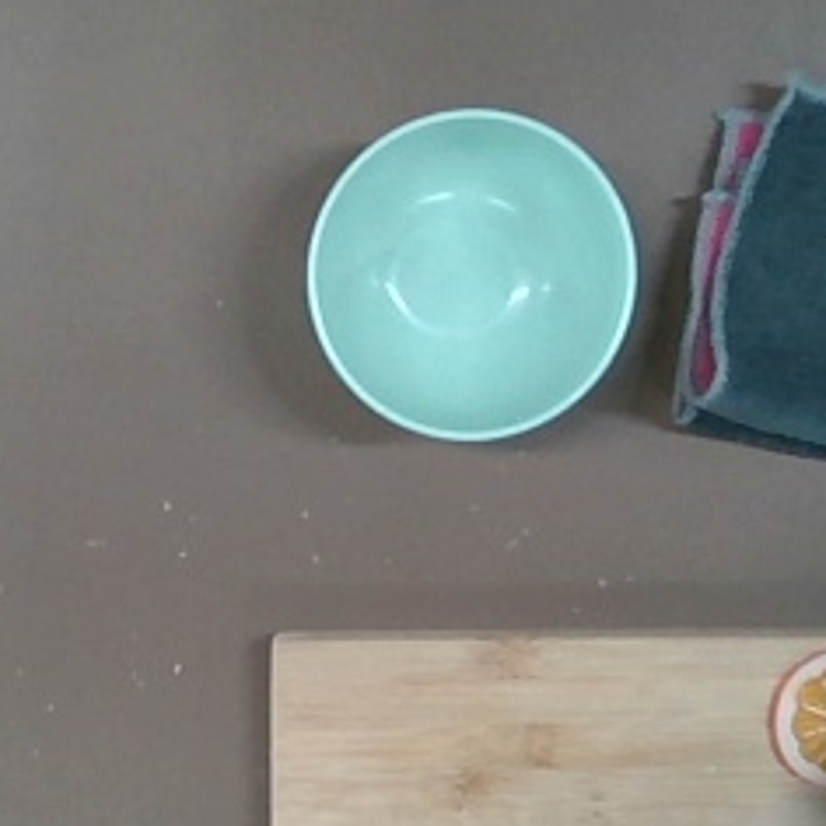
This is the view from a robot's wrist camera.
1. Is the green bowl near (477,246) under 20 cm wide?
Yes.
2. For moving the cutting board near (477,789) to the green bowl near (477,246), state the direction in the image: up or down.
Up.
